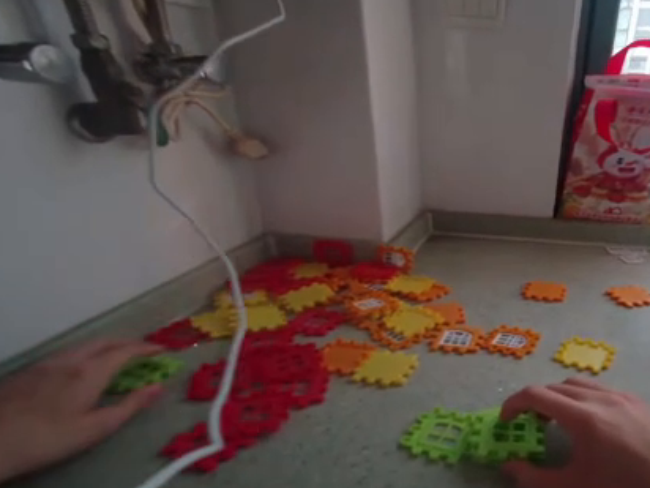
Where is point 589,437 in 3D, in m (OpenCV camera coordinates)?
(0.160, 0.164, 0.275)

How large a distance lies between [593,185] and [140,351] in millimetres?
599

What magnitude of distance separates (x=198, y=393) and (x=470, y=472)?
0.835 ft

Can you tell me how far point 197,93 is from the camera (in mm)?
582

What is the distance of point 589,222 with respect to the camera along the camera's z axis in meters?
0.708

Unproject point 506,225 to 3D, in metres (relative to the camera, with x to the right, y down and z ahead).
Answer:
(0.286, -0.038, 0.756)

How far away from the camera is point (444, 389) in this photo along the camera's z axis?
42.5 cm

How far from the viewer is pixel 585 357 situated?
42.4cm

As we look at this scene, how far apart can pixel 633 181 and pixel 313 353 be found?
0.522 m

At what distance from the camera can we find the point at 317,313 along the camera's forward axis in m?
0.586

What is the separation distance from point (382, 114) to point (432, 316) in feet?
1.053

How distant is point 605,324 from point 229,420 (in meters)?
0.368

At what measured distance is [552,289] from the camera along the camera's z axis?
0.555m

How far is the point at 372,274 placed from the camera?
65.4 centimetres

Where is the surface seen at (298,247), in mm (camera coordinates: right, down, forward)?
(-30, 7, 747)

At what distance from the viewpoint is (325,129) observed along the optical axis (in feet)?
2.125

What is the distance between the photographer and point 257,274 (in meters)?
0.711
